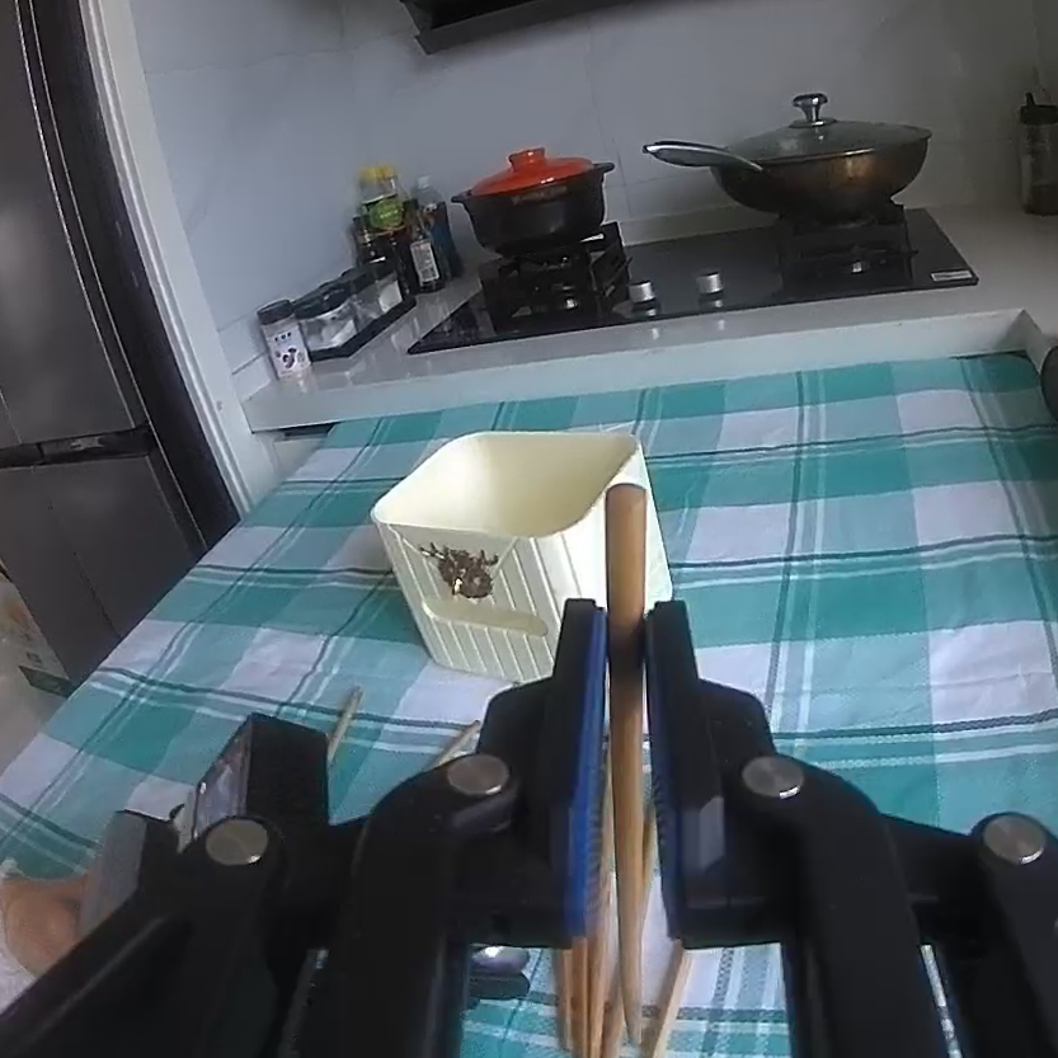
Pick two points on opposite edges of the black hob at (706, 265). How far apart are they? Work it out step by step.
Physical size: about 70.1 cm
Opposite edges: (474, 294), (944, 236)
Size in the image = sqrt((944 - 474)^2 + (294 - 236)^2) = 474 px
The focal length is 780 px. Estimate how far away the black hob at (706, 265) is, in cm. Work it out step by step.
Depth = focal length * physical size / size in the image = 780 * 70.1 / 474 = 115.4 cm
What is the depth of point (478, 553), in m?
0.456
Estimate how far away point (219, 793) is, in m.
0.202
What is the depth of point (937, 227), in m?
1.086
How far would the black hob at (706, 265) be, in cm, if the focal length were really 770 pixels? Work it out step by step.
Depth = focal length * physical size / size in the image = 770 * 70.1 / 474 = 113.9 cm
